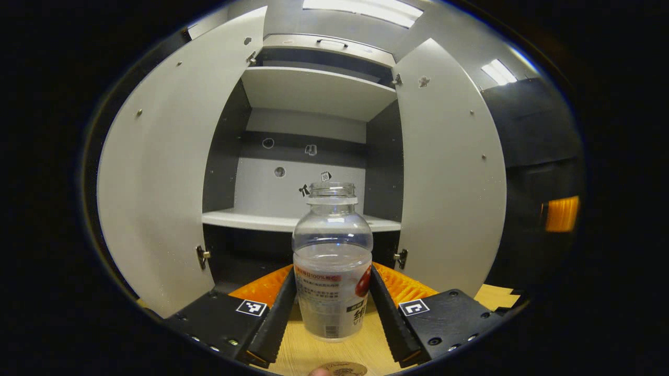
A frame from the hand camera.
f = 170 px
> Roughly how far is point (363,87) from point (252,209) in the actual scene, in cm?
They're about 58.5 centimetres apart.
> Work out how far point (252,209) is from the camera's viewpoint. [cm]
About 52.3 centimetres from the camera.
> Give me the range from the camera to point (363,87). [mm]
It's roughly 430 millimetres from the lens.
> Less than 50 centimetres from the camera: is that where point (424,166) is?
yep
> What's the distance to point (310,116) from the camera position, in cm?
57.9 centimetres or so.
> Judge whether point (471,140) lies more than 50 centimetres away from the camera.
nope
